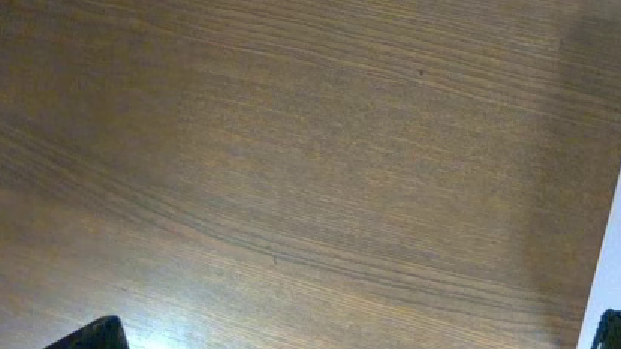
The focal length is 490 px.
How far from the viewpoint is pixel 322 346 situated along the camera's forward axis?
15.91 inches

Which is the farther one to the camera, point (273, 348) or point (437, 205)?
point (273, 348)

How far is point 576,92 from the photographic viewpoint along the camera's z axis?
1.147ft

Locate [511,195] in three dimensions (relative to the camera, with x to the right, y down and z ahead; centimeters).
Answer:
(15.6, 1.6, 36.3)

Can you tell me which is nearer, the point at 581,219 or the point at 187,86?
the point at 581,219

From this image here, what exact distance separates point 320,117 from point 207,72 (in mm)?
110

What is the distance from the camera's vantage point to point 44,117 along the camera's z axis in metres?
0.479

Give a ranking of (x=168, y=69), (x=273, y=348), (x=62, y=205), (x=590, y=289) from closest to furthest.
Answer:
(x=590, y=289) < (x=273, y=348) < (x=168, y=69) < (x=62, y=205)

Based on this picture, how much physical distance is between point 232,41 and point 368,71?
0.402 feet

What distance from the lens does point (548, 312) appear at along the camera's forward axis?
0.354 metres

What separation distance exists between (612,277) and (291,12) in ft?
1.052

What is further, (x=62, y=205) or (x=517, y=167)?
(x=62, y=205)

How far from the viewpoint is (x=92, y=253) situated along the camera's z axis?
464mm

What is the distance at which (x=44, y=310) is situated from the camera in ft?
1.566

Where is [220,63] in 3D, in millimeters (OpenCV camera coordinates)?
(-76, -96, 431)

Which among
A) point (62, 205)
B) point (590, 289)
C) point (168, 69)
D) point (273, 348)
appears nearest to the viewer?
point (590, 289)

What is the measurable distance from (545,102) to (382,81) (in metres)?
0.129

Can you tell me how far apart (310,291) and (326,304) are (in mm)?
18

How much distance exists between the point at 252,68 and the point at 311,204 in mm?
127

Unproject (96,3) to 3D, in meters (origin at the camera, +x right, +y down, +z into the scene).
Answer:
(-0.193, -0.156, 0.465)

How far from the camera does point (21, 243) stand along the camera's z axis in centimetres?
48.4

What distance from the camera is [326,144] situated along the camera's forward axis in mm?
404

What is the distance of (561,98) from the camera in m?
0.353
